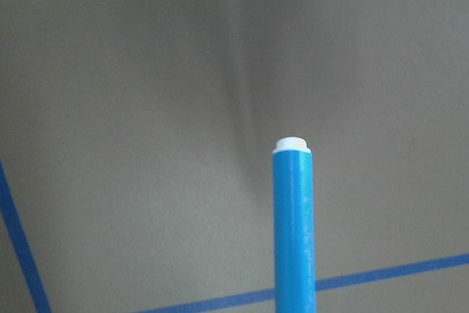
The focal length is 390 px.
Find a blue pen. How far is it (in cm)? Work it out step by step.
Location: (292, 162)
Edges: (275, 264), (314, 263)
Size in pixels = √((314 - 275)² + (264 - 263)²) = 39 px
Real size ≈ 1.3 cm
Distance = focal length · real size / size in pixels = 390 · 1.3 / 39 = 13.0 cm
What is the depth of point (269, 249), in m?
0.308
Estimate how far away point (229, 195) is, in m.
0.289
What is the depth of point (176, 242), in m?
0.295
